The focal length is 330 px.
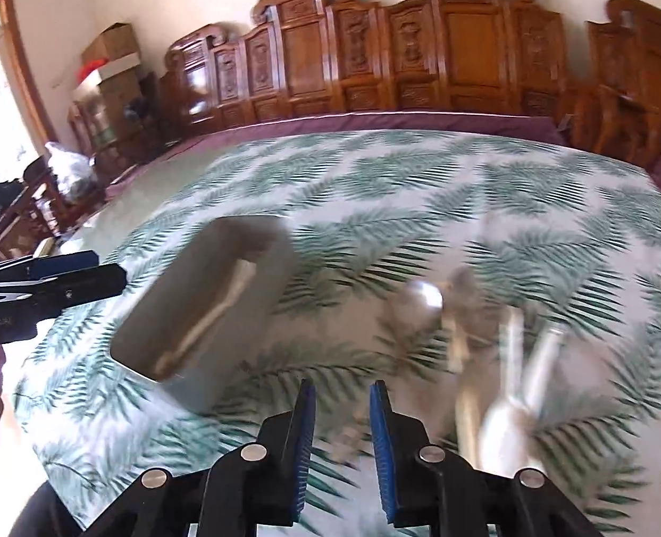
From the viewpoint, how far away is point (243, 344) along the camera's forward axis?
27.0 cm

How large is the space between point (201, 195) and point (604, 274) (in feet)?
2.146

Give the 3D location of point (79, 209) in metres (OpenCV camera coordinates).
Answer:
(-1.412, -0.384, 1.435)

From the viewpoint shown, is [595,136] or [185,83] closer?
[595,136]

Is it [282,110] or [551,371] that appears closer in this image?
[551,371]

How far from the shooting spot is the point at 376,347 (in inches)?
10.14

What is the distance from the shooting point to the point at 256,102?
145.3 cm

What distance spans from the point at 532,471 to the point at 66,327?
583mm

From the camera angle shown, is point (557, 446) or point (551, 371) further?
point (551, 371)

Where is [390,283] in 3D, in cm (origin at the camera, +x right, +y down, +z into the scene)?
(5.7, 1.4, 30.9)

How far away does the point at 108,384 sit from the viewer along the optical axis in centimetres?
28.6

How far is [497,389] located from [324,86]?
139.8 centimetres

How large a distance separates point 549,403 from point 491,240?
192 millimetres

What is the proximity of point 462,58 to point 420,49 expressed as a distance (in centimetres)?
16.3

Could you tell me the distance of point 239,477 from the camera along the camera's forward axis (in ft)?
0.208

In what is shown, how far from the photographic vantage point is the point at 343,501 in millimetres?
169

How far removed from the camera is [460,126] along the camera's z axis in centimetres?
92.8

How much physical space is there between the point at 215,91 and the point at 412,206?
1.601 meters

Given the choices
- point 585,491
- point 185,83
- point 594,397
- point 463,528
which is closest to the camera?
point 463,528

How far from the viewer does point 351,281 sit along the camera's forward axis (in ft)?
1.057

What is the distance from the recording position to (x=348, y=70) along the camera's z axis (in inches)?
47.03

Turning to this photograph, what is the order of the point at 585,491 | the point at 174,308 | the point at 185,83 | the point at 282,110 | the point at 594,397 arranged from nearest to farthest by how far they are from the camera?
1. the point at 585,491
2. the point at 594,397
3. the point at 174,308
4. the point at 282,110
5. the point at 185,83

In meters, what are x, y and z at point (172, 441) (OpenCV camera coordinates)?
(-0.136, 0.140, 0.224)
